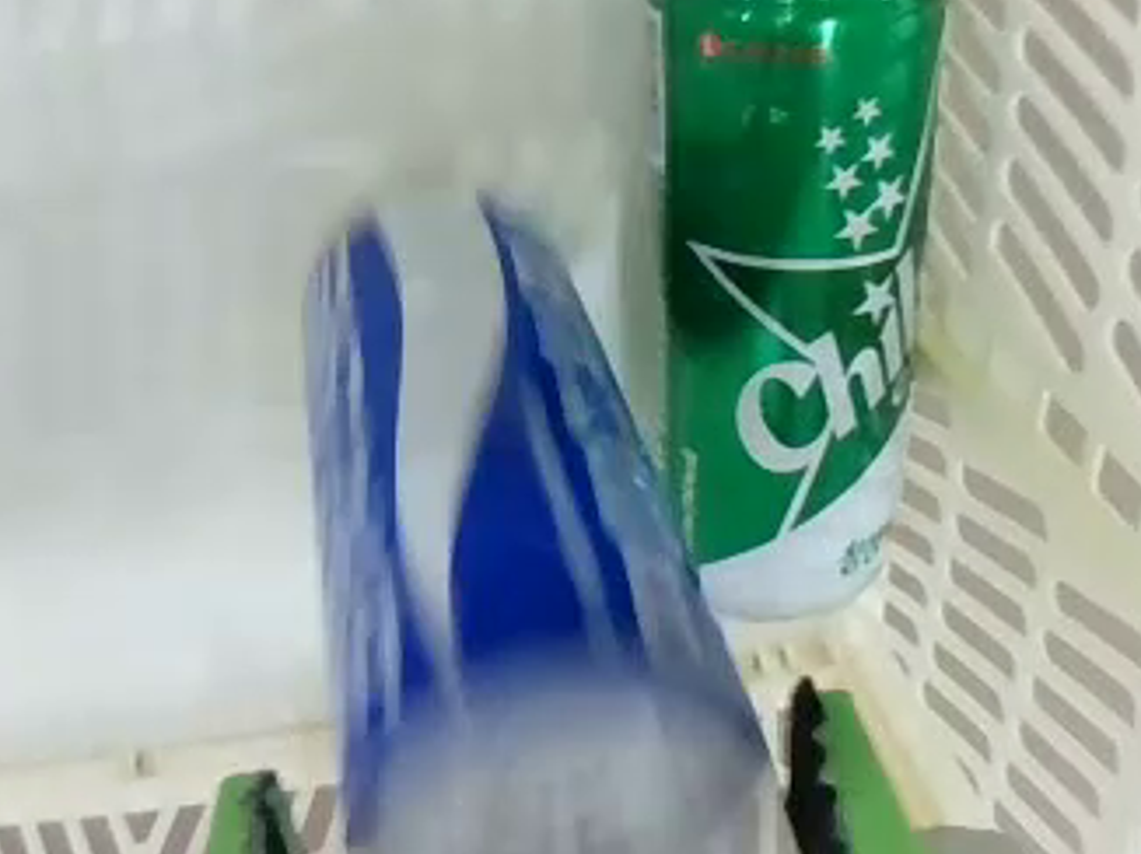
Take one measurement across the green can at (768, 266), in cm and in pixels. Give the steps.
Actual span ≈ 4.6 cm
Edge pixels: (663, 266), (918, 266)
Span in pixels = 918 − 663 = 255 px
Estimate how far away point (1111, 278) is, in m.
0.176
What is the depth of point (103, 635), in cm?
28.8
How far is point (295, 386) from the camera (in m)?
0.260
